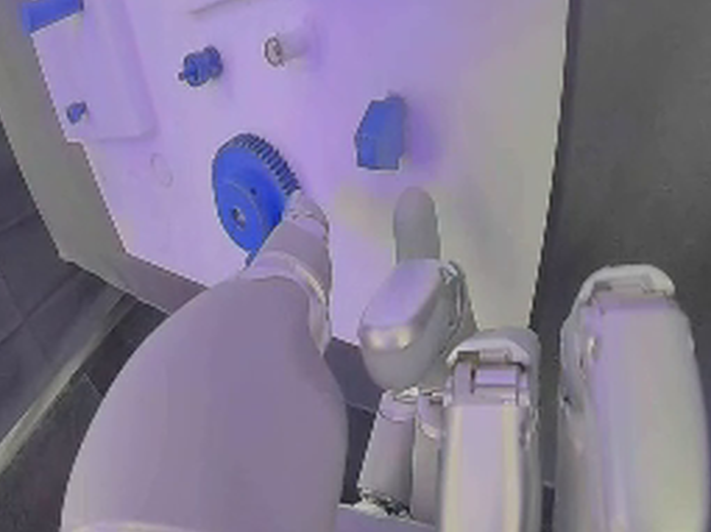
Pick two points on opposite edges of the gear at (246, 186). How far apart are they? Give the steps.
Actual span ≈ 4.9 cm
Edge pixels: (220, 224), (274, 149)
Span in pixels = √((274 − 220)² + (224 − 149)²) = 92 px
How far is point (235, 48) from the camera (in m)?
0.163
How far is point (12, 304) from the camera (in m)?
0.897
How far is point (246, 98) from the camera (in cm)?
17.6
